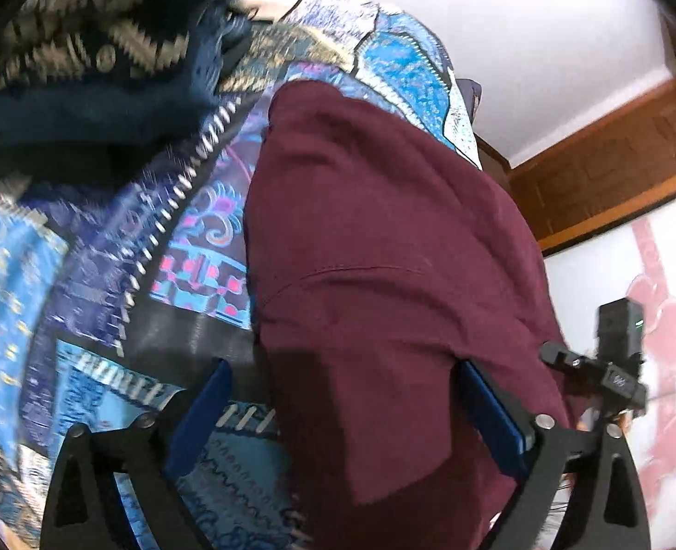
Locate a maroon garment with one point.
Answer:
(381,271)

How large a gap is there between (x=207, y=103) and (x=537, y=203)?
2073 millimetres

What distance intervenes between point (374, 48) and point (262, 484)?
54.0 cm

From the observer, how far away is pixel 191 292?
0.127m

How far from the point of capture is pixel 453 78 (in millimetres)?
516

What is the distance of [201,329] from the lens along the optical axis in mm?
119

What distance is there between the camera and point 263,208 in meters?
0.142

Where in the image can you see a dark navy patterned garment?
[65, 76]

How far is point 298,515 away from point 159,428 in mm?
80

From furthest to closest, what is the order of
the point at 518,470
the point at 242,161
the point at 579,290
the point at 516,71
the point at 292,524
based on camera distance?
the point at 516,71, the point at 579,290, the point at 242,161, the point at 292,524, the point at 518,470

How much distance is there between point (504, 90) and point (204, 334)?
6.168 feet

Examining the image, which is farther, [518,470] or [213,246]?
[213,246]

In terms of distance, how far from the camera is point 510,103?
1289mm

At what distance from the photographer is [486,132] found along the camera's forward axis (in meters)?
1.575

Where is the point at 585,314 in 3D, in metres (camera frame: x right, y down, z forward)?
(0.980, 0.149, 0.801)

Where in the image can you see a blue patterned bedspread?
(112, 308)

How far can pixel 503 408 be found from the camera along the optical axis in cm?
7.3

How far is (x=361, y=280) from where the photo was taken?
0.115 meters

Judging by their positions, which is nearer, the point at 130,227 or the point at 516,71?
the point at 130,227

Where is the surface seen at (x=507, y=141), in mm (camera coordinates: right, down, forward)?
(1211, -973, 1616)
